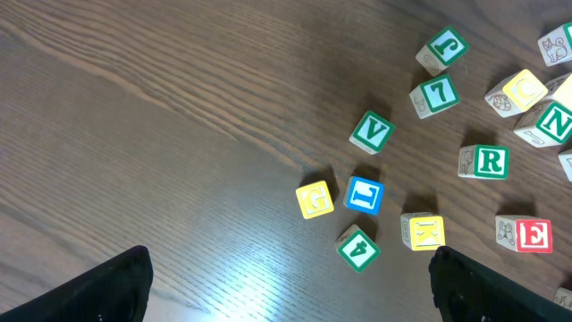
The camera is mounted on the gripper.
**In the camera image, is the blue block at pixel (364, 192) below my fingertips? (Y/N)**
N

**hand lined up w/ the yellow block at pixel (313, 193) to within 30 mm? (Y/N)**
N

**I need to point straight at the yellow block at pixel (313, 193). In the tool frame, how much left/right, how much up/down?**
right: 24 mm; down: 77 mm

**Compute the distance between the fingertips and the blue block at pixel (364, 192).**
190 mm

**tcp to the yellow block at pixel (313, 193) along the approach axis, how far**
164 mm

